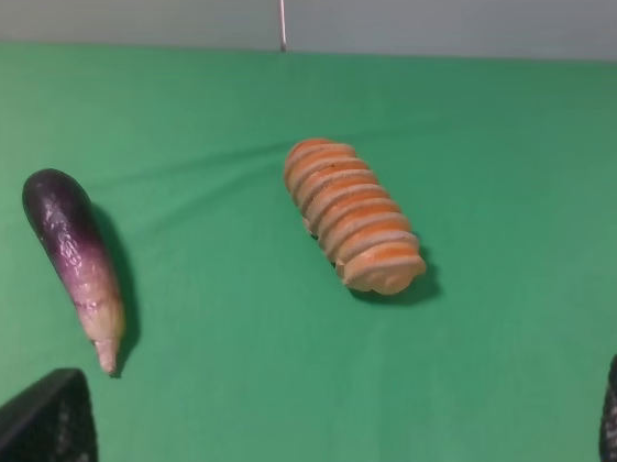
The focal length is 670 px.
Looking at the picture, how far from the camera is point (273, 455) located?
395 millimetres

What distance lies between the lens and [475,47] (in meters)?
0.692

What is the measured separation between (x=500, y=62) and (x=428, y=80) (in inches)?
3.43

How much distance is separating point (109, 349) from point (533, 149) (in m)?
0.395

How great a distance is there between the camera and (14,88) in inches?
25.31

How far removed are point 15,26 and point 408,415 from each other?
0.561 meters

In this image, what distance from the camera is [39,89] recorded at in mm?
644

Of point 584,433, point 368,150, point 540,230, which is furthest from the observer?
point 368,150

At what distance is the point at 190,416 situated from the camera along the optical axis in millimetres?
412

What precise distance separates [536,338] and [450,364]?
6.5 centimetres

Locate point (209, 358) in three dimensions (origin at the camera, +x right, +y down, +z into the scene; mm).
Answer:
(-65, 83, 441)

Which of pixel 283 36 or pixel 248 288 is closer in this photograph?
pixel 248 288

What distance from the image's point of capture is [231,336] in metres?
0.453

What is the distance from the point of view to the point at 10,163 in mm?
569

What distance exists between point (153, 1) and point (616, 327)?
1.690 feet

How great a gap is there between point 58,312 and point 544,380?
1.070 ft

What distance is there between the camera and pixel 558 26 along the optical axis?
67.2 centimetres

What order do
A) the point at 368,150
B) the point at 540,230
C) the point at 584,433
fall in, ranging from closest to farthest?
1. the point at 584,433
2. the point at 540,230
3. the point at 368,150

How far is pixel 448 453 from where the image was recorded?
39.7 centimetres

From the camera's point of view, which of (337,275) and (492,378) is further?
(337,275)

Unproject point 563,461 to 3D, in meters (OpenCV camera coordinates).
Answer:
(0.149, 0.135, 0.394)

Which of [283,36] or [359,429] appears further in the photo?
[283,36]

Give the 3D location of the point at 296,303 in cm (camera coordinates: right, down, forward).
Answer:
(-0.9, 5.1, 47.3)
